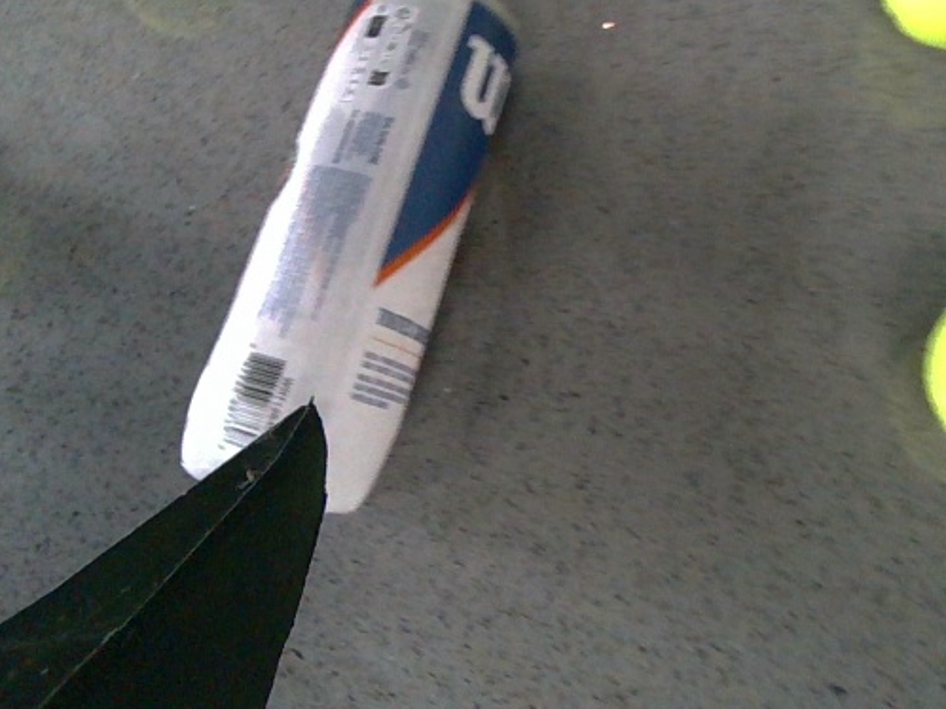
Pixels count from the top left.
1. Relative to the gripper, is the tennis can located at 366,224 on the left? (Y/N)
Y
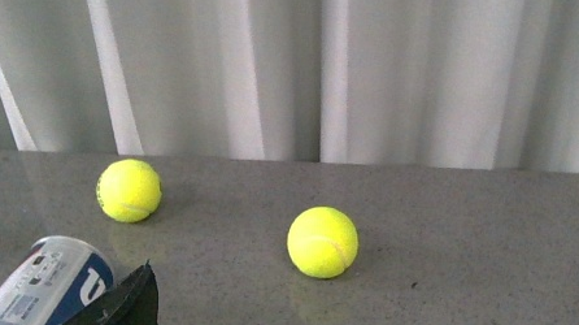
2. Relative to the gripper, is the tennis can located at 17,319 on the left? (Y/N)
Y
